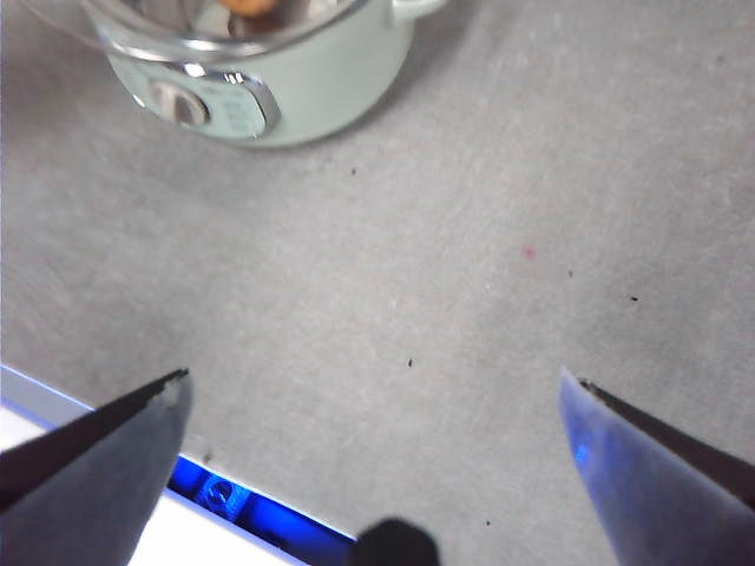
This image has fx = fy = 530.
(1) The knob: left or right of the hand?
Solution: left
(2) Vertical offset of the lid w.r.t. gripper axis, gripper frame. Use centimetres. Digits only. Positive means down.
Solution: -9.7
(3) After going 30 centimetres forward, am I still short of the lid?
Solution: no
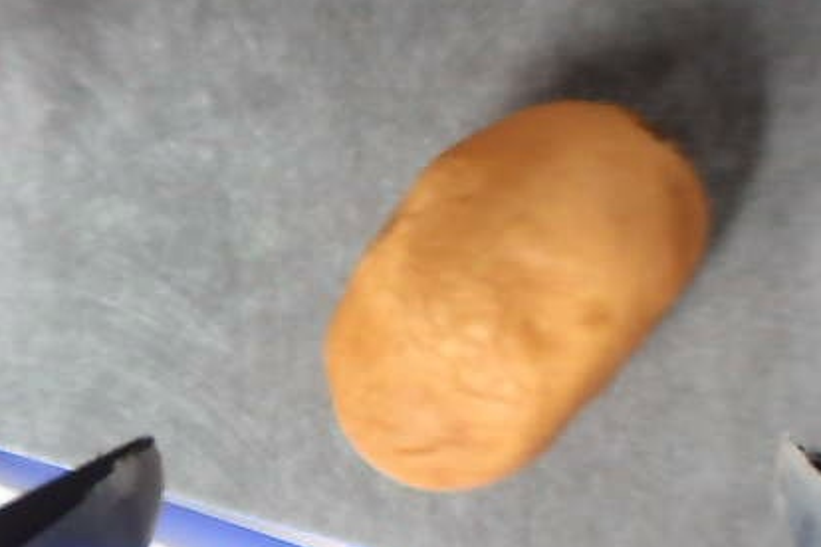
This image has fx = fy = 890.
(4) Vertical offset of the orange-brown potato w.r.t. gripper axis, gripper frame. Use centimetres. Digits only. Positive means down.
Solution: -1.9
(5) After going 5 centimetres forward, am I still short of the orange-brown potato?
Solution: no
